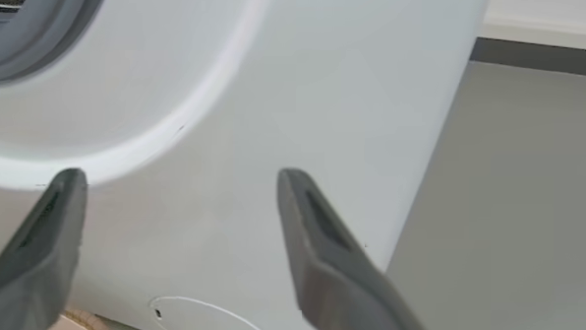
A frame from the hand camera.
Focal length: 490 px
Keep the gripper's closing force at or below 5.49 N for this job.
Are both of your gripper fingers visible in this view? Yes, both are visible.
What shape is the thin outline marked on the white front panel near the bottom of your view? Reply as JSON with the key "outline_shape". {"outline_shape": "curved"}
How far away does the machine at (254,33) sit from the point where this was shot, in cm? 19.4 cm
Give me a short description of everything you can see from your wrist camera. My two grey gripper fingers are in front of a large white appliance that looks like a front-loading washing machine, with part of its round door at the upper left. A plain grey surface is on the right, with a pale edge and a darker strip above it. A bit of brownish surface shows at the bottom left.
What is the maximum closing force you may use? 5.49 N
